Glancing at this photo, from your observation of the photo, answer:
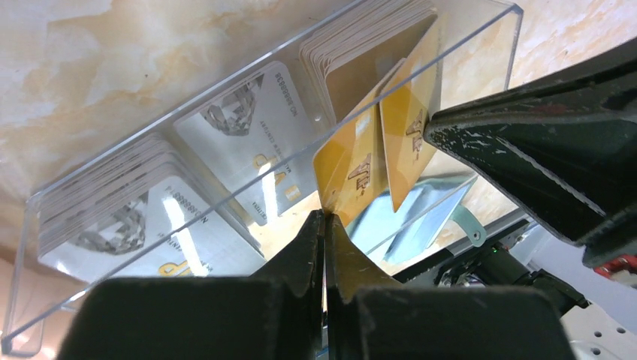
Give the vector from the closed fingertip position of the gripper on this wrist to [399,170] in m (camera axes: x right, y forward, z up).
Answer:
(0.037, 0.009, 0.024)

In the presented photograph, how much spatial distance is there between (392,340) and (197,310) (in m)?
0.02

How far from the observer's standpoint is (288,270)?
8.2cm

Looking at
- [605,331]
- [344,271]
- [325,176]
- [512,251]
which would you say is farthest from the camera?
[512,251]

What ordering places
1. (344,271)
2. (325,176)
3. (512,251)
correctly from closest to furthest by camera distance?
(344,271)
(325,176)
(512,251)

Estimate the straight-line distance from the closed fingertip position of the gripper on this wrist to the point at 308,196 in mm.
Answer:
70

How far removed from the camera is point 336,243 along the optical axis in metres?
0.10

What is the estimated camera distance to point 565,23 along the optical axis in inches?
9.76

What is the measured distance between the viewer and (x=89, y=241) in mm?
114

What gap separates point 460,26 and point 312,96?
0.10 metres

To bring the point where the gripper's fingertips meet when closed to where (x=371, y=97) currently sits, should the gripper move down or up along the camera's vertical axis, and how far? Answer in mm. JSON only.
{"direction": "up", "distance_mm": 49}

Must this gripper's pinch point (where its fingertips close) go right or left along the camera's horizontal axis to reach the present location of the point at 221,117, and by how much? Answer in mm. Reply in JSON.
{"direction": "left", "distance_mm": 44}

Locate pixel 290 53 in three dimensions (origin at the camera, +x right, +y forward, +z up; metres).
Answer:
(-0.015, 0.143, 0.056)

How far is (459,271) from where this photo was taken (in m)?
0.48

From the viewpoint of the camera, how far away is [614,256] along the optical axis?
4.45 inches

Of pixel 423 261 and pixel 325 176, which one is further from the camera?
pixel 423 261

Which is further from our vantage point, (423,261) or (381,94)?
(423,261)

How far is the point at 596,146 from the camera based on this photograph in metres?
0.11

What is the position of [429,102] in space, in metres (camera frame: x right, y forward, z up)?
(0.050, 0.153, 0.037)

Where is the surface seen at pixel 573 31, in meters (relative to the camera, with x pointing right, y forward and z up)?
(0.203, 0.261, 0.121)

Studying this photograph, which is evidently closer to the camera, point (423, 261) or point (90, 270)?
point (90, 270)

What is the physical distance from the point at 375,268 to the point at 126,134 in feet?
0.38

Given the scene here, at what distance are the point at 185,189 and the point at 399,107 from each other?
0.09 metres

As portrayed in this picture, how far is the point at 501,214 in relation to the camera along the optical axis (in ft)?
1.53

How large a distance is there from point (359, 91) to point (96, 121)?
0.10 metres

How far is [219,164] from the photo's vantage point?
0.15 m

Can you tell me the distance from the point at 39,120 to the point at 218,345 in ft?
0.43
